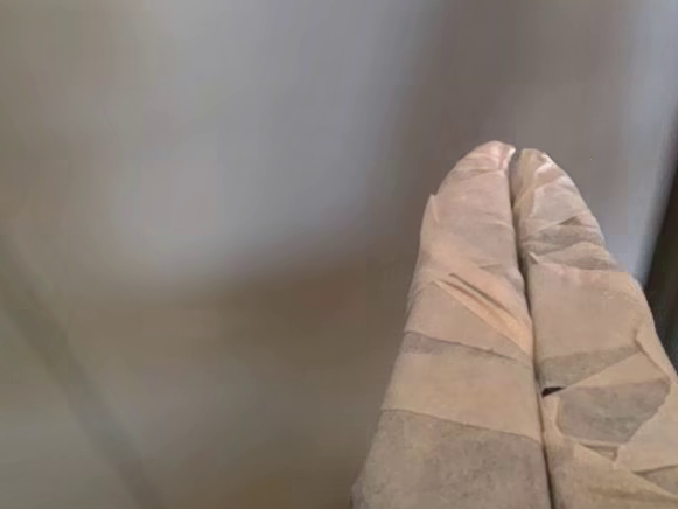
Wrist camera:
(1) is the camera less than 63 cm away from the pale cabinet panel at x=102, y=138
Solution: yes
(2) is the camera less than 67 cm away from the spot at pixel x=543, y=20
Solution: yes
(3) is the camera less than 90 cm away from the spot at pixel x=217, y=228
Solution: yes
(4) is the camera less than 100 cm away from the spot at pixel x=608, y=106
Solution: yes
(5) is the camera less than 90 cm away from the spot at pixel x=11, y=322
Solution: yes
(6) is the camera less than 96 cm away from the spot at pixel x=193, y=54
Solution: yes
